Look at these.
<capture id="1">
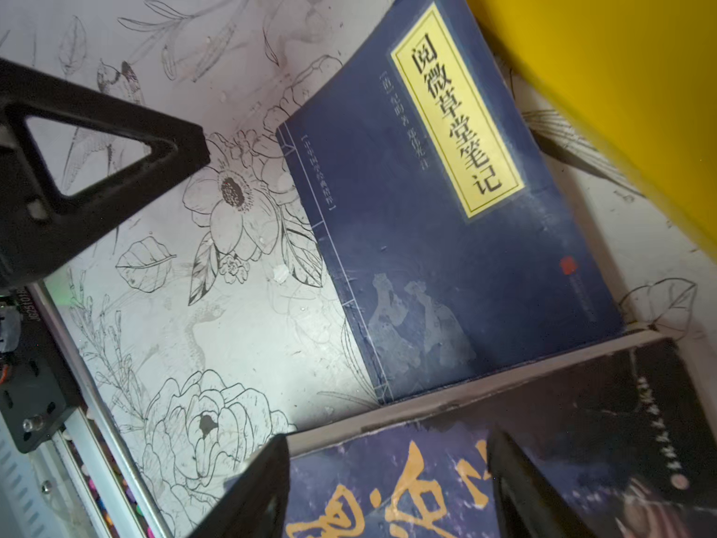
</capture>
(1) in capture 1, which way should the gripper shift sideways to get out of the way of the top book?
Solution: Left
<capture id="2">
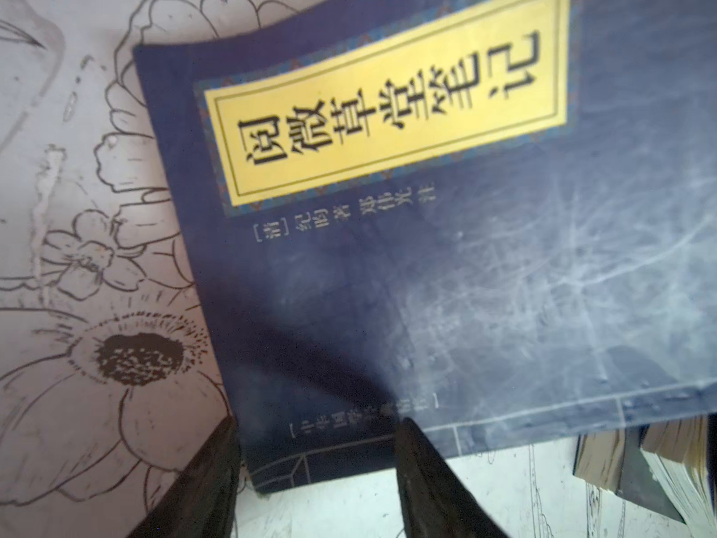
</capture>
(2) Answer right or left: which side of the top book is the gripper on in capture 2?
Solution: Left
